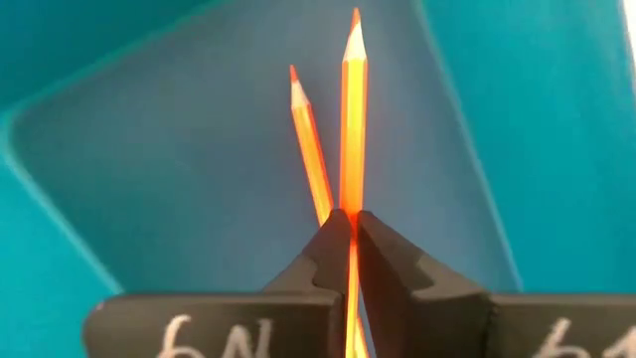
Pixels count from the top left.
Query: Give me the range from the camera to the spot at pixel (421, 279).
Result: Around 2.5 inches.
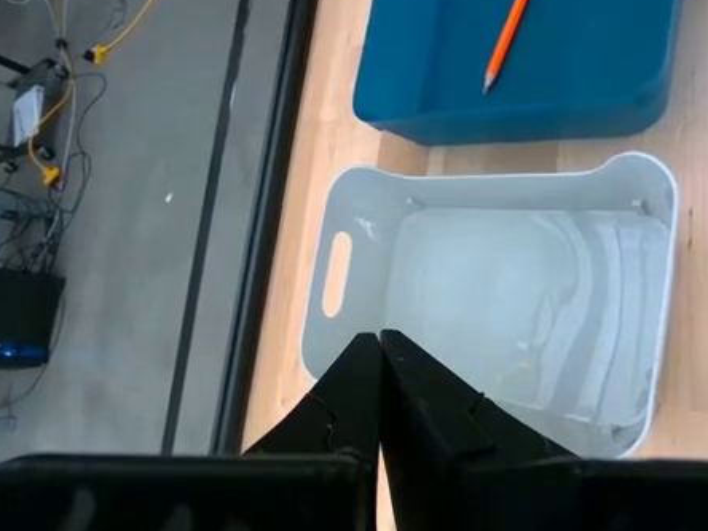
Query: Give me the range from the camera to the white bin @ (501, 310).
Result: Around 13.2 inches.
